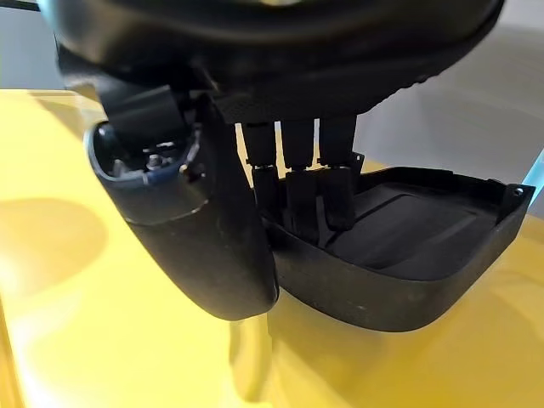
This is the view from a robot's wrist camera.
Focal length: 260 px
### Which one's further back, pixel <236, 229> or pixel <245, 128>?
That's pixel <245, 128>.

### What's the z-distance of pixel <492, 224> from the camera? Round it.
I'd say 18 cm.

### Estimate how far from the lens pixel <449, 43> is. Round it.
5 cm, roughly.

